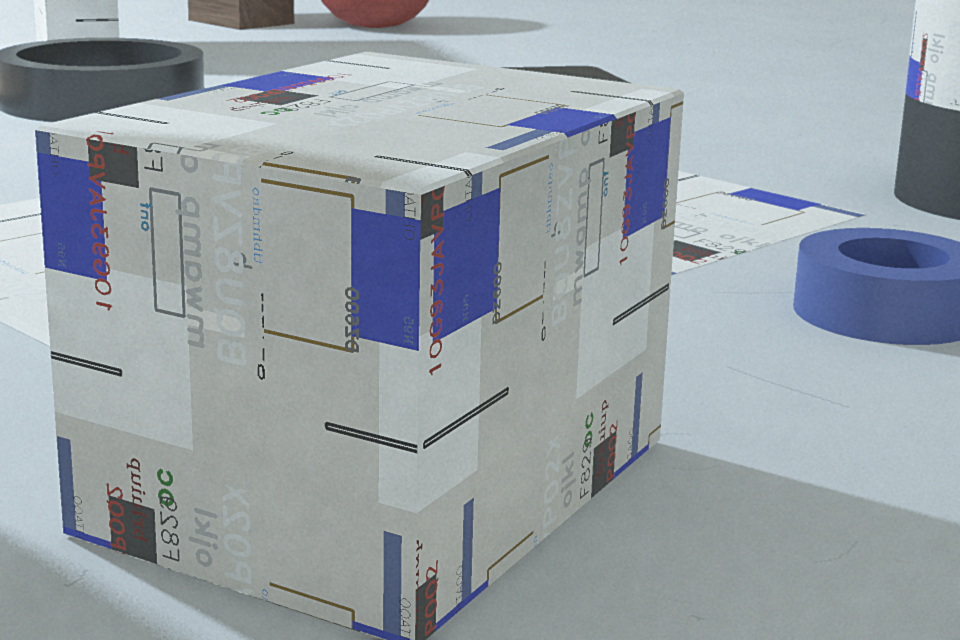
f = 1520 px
Point (165, 31) is at a depth of 94.4 cm.
The box at (356, 324) is at a depth of 25.4 cm.
Point (497, 394) is at a depth of 27.7 cm.
Point (152, 265) is at a depth of 27.3 cm.
Point (624, 603) is at a depth of 28.6 cm.
Point (717, 505) is at a depth of 32.7 cm.
Looking at point (120, 251) and point (792, 297), the one further back is point (792, 297).
The Euclidean distance from point (152, 265) to the box at (356, 324) measures 4.4 cm.
